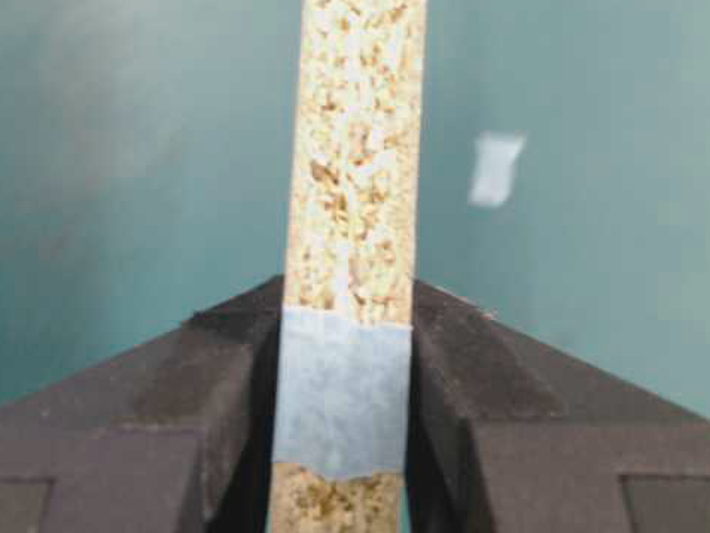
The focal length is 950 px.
Operator: Between the point at (x=334, y=436) and the point at (x=160, y=298), what's the distance? [centimetres]
Robot: Roughly 13.3 cm.
Operator: What's the depth to the point at (x=334, y=436)? [centimetres]
Robot: I'd estimate 11.2 cm.
Operator: What's farther from the viewpoint: the point at (x=387, y=285) or the point at (x=160, y=298)?
Robot: I'd go with the point at (x=160, y=298).
Operator: which of the point at (x=323, y=252) and the point at (x=45, y=134) does the camera see from farther away
Robot: The point at (x=45, y=134), I'd say.
Operator: Give me the depth of the point at (x=228, y=100). [centimetres]
Robot: That's 25.0 cm.
Operator: From the camera, how far is the point at (x=349, y=441)? [centimetres]
Robot: The point at (x=349, y=441) sits about 11.2 cm away.
